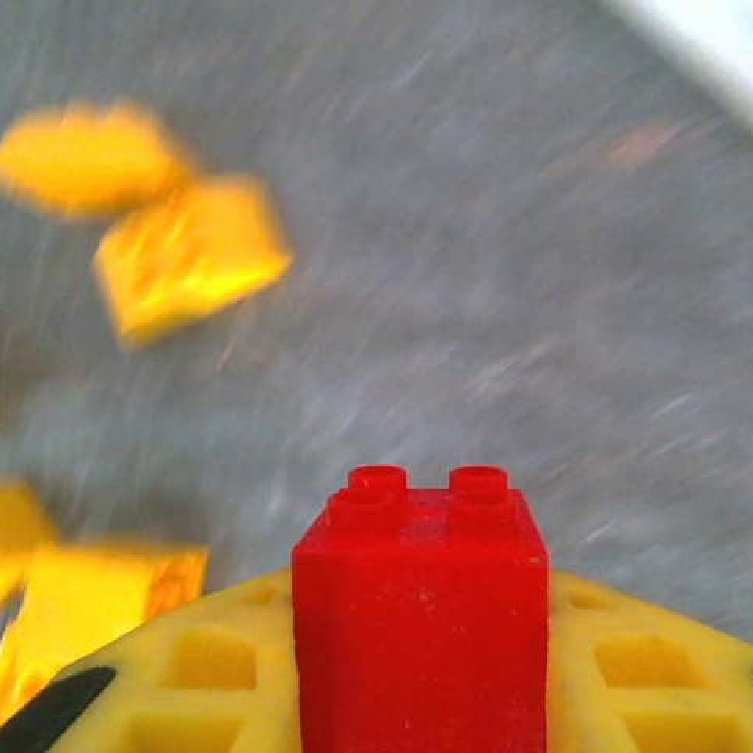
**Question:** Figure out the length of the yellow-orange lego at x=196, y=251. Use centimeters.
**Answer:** 6.3cm

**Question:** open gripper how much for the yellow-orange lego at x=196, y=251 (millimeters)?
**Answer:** 39mm

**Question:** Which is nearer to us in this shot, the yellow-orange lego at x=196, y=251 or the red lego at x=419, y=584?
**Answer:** The red lego

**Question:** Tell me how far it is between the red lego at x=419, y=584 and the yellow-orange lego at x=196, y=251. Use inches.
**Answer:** 6.3in

